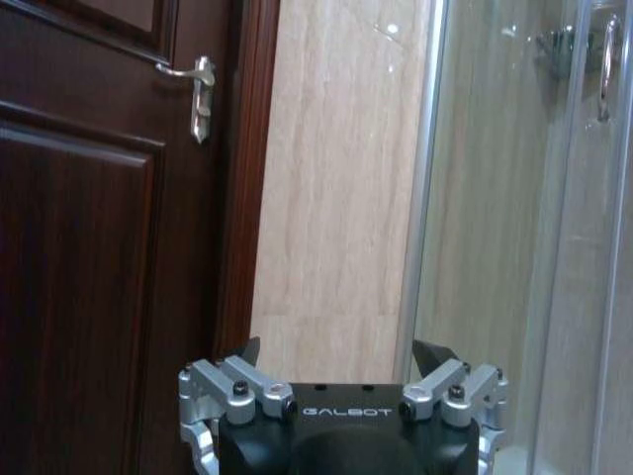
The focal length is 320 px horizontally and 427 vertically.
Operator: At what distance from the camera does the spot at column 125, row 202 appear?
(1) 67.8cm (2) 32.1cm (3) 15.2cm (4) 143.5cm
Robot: (1) 67.8cm
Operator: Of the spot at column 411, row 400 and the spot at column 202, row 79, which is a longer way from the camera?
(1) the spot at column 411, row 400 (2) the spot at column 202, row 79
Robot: (2) the spot at column 202, row 79
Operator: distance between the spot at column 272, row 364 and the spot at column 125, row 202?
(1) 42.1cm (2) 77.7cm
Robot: (1) 42.1cm
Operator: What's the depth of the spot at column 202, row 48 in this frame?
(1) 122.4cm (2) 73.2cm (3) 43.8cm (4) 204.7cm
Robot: (2) 73.2cm
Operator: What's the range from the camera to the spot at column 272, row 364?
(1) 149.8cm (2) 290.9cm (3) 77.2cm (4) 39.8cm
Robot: (3) 77.2cm
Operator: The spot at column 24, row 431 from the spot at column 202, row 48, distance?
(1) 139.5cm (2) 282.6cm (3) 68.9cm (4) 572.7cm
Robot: (3) 68.9cm
